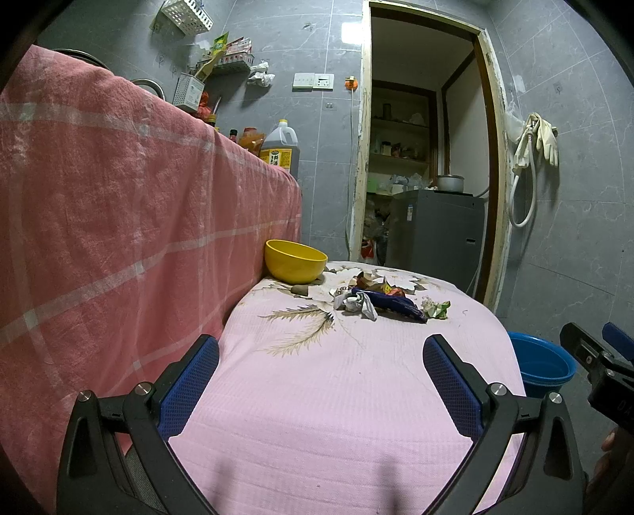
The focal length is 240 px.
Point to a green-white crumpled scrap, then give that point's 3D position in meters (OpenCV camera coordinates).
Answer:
[436, 309], at (0.187, 0.068, 0.351)

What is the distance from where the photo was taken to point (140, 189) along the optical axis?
13.8cm

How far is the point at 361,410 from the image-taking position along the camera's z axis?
0.568 feet

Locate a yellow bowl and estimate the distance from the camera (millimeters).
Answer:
[295, 261], 460 millimeters

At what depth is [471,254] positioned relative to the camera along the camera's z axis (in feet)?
4.132

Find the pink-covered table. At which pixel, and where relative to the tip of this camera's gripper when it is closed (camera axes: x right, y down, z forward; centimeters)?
[317, 376], offset (-0.1, 7.1, 8.8)

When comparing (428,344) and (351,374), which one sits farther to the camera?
(351,374)

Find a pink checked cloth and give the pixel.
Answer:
(118, 237)

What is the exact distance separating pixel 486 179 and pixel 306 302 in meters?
1.496

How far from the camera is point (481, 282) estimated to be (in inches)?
40.19

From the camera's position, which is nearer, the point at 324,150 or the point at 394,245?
the point at 324,150

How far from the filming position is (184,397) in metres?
0.071

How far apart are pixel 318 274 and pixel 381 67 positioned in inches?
87.94

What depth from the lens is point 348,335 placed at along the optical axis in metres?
0.294

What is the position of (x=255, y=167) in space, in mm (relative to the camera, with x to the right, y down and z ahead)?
(-105, -167, 376)

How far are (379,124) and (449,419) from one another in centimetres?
237.9

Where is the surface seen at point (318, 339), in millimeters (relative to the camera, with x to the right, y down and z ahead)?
(0, 88, 289)

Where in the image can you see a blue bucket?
(543,368)

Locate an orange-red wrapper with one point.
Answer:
(396, 292)

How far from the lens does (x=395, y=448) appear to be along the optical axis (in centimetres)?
13.2

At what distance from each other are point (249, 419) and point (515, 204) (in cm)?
123.5

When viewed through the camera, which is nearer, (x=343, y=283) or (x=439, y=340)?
(x=439, y=340)

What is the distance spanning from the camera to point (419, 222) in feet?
4.060
